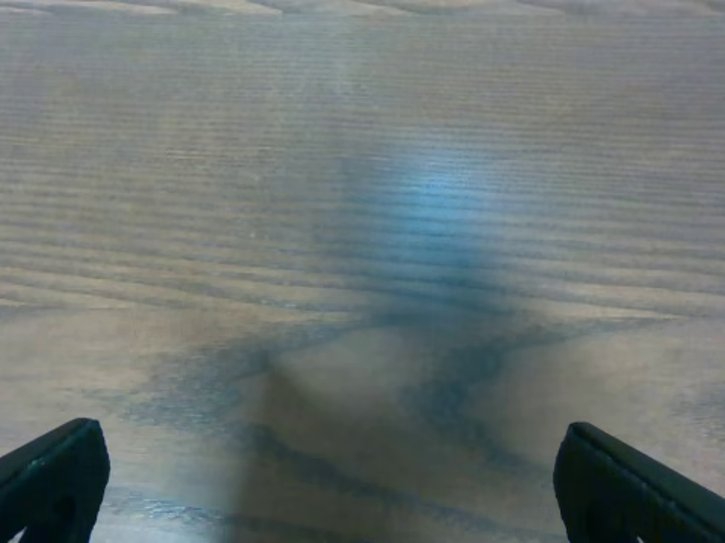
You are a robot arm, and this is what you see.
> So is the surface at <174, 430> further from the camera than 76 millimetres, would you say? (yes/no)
Yes
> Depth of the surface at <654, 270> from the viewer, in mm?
Roughly 213 millimetres
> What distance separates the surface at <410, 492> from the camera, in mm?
Roughly 172 millimetres
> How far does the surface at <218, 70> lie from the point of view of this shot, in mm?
Roughly 254 millimetres
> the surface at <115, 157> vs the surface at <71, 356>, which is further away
The surface at <115, 157>
